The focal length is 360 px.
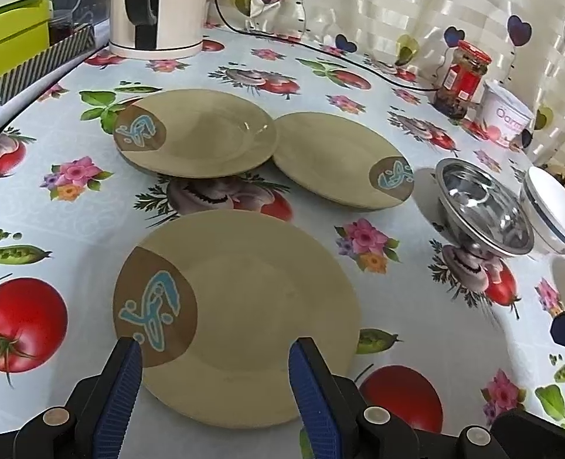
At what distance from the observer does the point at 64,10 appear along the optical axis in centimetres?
43.1

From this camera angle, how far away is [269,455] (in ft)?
0.532

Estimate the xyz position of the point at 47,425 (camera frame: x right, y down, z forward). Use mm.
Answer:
(-52, 45, 60)

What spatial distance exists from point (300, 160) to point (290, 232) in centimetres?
9.6

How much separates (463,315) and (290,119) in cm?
24.8

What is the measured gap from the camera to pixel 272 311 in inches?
8.64

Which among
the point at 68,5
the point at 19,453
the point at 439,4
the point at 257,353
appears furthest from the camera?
the point at 439,4

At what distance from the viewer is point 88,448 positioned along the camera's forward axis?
59 millimetres

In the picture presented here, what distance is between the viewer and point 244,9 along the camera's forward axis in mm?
577

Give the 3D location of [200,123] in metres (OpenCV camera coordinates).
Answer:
(-0.076, -0.103, 0.332)

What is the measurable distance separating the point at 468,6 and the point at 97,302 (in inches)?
29.47

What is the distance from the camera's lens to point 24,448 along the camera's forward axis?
5.1 cm

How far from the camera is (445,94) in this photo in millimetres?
556

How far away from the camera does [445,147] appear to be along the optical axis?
18.41 inches

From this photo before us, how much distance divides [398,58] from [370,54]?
0.196 feet

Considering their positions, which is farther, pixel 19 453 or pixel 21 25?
pixel 21 25

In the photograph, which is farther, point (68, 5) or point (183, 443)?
point (68, 5)

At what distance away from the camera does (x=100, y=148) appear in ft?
0.946

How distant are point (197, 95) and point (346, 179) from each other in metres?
0.174

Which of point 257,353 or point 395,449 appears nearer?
point 395,449

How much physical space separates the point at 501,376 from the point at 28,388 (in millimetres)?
332

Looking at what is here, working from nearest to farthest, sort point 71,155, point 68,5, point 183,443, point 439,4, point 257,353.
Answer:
1. point 183,443
2. point 257,353
3. point 71,155
4. point 68,5
5. point 439,4

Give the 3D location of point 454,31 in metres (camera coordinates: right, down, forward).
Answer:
(0.341, -0.369, 0.549)
